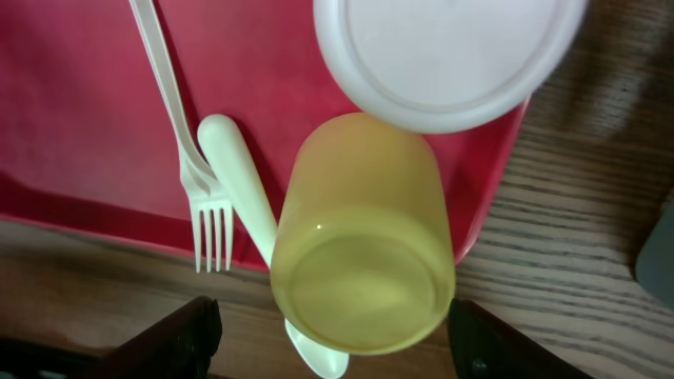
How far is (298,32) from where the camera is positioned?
0.504ft

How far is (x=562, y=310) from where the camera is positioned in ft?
0.65

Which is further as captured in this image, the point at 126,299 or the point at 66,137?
the point at 126,299

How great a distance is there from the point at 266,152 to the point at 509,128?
0.12m

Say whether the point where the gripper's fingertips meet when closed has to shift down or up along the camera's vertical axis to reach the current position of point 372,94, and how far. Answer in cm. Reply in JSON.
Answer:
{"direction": "up", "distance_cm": 5.6}

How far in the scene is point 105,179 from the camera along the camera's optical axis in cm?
19.7

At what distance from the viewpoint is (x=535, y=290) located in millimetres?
196

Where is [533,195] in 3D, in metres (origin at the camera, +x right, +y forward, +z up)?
(0.102, 0.174, -0.004)

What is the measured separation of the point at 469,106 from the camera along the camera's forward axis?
0.08 metres

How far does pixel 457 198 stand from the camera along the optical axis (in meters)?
0.17

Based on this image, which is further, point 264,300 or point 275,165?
point 264,300

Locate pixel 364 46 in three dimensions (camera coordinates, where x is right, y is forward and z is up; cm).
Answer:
(0.7, 7.4, 3.1)

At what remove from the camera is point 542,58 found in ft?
0.23

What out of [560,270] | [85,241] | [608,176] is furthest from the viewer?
[85,241]

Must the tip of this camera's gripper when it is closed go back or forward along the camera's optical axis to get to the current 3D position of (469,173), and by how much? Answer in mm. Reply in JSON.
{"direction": "forward", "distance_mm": 71}

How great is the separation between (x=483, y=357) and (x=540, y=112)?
0.416ft

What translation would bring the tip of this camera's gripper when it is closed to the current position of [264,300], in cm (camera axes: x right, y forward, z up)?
(-4.5, 13.0, -3.9)

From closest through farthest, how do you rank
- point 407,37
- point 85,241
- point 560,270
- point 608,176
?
point 407,37 → point 608,176 → point 560,270 → point 85,241

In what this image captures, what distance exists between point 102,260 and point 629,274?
0.32 metres

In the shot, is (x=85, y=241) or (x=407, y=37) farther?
(x=85, y=241)

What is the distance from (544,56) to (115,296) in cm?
28.1

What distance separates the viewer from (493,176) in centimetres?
15.4

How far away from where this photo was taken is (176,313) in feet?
0.26

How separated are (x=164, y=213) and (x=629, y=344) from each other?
0.29 meters

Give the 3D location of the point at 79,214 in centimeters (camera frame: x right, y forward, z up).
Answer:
(-15.1, 20.0, -1.5)

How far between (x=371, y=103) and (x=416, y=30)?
0.02 metres

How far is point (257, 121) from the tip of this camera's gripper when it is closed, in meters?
0.11
